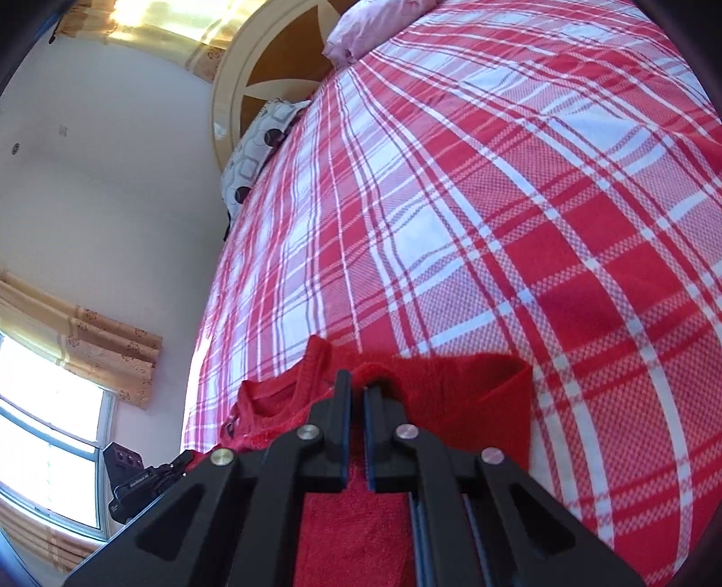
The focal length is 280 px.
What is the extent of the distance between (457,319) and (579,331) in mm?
71

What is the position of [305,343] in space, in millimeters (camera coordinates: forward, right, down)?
(268, -46, 34)

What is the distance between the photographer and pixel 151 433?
1121 millimetres

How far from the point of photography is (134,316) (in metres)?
1.30

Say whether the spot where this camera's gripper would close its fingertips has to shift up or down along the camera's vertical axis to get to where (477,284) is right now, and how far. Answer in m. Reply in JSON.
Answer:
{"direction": "up", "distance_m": 0.050}

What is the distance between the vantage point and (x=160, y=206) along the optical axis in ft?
5.28

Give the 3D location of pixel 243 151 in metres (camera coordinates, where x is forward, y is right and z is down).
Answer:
(0.968, -0.459, -0.660)

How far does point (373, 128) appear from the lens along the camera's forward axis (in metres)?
0.34

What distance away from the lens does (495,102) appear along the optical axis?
17.5 centimetres

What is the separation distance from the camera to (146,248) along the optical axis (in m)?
1.49

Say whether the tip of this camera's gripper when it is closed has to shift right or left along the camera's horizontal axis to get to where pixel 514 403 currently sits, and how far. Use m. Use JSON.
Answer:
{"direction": "right", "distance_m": 0.069}

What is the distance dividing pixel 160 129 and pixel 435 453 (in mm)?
1987

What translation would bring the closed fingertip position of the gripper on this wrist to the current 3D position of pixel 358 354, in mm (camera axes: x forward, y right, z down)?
(73, 3, -3)

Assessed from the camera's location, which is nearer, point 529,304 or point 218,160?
point 529,304

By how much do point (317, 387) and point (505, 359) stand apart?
153mm

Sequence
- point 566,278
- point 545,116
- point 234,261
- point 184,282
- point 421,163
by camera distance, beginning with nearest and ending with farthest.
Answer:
point 566,278, point 545,116, point 421,163, point 234,261, point 184,282

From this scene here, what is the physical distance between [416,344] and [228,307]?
550mm

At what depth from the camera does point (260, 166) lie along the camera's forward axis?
989mm

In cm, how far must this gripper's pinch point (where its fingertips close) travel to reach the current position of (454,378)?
5.2

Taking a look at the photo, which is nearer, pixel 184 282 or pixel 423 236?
pixel 423 236

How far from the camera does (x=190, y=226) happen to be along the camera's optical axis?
181.0 cm

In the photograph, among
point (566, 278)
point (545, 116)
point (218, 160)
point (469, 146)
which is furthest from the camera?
point (218, 160)

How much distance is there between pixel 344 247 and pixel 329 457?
232 mm

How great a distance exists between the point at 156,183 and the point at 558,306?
217.8 cm

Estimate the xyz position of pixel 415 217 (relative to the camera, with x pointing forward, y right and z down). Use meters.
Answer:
(0.208, 0.050, -0.072)

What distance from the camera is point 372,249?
23.9cm
